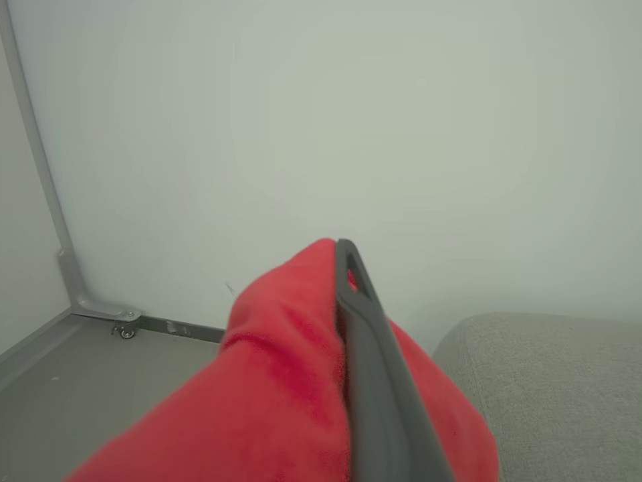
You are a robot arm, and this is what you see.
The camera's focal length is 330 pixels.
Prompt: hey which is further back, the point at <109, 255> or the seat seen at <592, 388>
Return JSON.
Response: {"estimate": "point at <109, 255>"}

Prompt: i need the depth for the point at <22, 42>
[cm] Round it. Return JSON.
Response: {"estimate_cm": 76}

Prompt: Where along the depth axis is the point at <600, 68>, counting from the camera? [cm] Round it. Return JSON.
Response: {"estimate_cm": 50}

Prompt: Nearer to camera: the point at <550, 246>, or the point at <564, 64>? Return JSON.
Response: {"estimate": "point at <564, 64>"}

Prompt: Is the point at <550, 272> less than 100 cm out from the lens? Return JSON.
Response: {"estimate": true}

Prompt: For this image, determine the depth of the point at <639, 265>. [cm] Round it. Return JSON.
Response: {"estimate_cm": 58}

